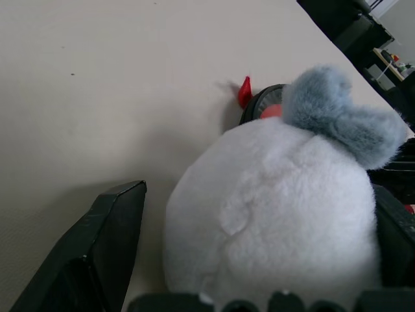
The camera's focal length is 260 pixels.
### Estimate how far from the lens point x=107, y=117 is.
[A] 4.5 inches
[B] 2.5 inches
[A] 4.5 inches

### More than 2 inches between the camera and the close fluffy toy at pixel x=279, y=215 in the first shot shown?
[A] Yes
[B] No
[A] Yes

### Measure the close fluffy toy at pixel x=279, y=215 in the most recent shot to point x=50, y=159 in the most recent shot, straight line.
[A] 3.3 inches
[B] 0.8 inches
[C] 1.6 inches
[A] 3.3 inches

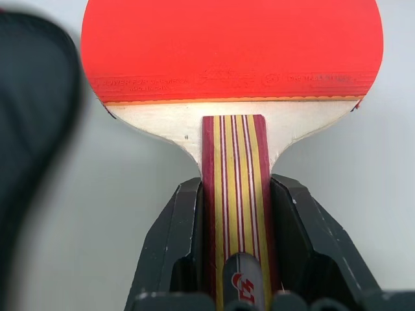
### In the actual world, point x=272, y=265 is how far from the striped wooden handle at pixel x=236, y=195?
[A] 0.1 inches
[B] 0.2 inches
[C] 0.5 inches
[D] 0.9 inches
[D] 0.9 inches

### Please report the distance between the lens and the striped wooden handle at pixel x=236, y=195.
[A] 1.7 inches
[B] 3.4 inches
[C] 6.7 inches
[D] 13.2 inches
[B] 3.4 inches

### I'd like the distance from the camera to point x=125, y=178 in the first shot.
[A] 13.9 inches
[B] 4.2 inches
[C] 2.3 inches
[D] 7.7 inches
[B] 4.2 inches

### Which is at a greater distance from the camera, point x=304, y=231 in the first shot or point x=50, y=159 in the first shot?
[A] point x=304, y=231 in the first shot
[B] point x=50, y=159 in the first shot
[B] point x=50, y=159 in the first shot

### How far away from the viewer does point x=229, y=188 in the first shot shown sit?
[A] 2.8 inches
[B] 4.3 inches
[A] 2.8 inches

